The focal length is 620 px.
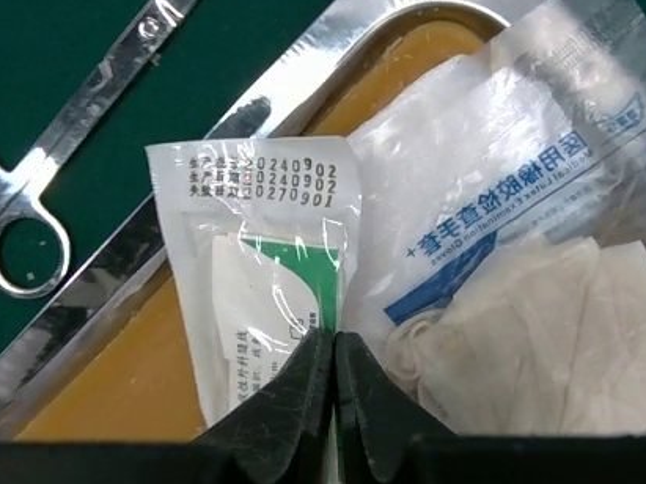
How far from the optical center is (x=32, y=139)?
0.604 feet

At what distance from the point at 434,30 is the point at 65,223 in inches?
4.68

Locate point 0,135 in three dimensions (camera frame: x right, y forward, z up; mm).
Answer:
(-96, 185, 31)

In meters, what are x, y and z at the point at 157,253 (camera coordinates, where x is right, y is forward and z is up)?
(-0.045, 0.171, -0.003)

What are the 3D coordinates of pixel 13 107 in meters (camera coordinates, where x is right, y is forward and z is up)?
(-0.091, 0.184, 0.040)

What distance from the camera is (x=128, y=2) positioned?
0.582 feet

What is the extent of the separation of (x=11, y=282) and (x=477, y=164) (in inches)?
5.55

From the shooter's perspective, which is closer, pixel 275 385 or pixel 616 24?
pixel 275 385

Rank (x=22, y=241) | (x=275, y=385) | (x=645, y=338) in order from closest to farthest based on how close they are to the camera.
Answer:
1. (x=275, y=385)
2. (x=645, y=338)
3. (x=22, y=241)

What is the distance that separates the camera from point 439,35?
160 millimetres

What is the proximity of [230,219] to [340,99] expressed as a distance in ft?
0.144

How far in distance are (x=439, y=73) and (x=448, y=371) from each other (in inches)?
2.86

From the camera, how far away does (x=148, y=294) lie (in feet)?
0.585

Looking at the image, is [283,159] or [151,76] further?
[151,76]

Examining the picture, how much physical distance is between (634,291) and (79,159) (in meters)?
0.154

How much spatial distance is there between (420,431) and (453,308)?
71 millimetres

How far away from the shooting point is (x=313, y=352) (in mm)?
123

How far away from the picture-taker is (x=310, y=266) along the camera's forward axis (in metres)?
0.149

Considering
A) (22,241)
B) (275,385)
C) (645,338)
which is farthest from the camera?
(22,241)

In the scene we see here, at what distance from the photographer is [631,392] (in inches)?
5.56

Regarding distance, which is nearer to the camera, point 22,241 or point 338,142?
point 338,142

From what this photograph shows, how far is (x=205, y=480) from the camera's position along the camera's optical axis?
38 millimetres

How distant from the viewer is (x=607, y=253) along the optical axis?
0.144 metres
